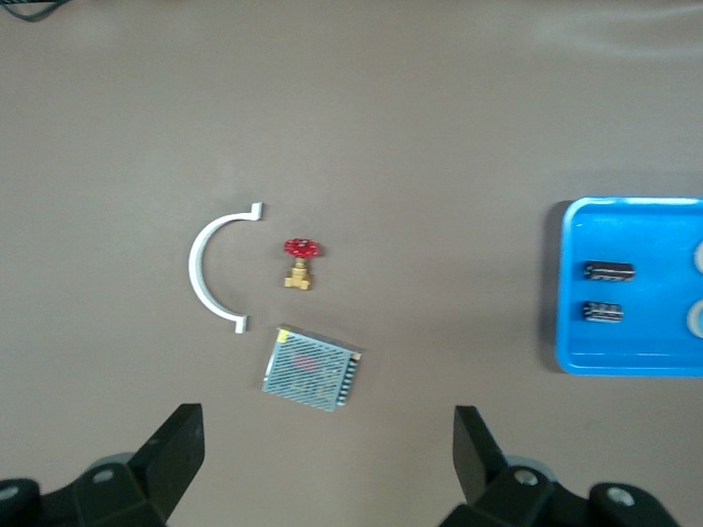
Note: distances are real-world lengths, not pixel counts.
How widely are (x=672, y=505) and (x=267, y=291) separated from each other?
72.6 cm

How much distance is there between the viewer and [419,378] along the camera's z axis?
2.186ft

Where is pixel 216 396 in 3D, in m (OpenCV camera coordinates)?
(-0.220, 0.205, 0.677)

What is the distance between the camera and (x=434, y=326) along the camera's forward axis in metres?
0.659

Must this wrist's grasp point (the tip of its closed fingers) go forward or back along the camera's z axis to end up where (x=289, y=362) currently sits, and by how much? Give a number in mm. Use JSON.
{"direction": "forward", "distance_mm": 474}

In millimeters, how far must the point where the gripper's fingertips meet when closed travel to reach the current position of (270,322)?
515

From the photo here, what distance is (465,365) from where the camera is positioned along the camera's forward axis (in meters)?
0.663

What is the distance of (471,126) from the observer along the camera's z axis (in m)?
0.633

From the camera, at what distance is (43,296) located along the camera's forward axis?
26.32 inches

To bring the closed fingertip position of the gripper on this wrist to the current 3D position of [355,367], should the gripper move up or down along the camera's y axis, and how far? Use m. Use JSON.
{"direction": "down", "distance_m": 0.092}

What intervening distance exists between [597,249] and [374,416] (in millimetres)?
429

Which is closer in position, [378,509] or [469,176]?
[469,176]

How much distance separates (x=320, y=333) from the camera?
2.179 ft

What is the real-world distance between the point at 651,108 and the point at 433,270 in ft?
1.318

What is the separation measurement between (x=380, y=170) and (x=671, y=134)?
436 millimetres

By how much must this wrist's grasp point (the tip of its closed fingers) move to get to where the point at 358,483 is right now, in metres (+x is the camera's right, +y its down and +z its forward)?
(0.016, 0.285, 0.518)

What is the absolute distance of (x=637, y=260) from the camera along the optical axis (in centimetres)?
64.2

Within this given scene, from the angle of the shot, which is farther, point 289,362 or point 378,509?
point 378,509

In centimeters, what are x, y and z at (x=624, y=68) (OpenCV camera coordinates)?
(39.7, -29.4, 62.1)

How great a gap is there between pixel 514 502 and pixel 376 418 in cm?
60.7

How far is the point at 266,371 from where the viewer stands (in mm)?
671

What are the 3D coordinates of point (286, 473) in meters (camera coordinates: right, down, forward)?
(-0.111, 0.332, 0.684)

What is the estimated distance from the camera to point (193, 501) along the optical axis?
27.22 inches

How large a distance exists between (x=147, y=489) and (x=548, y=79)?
0.703 m

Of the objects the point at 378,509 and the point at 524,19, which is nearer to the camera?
the point at 524,19
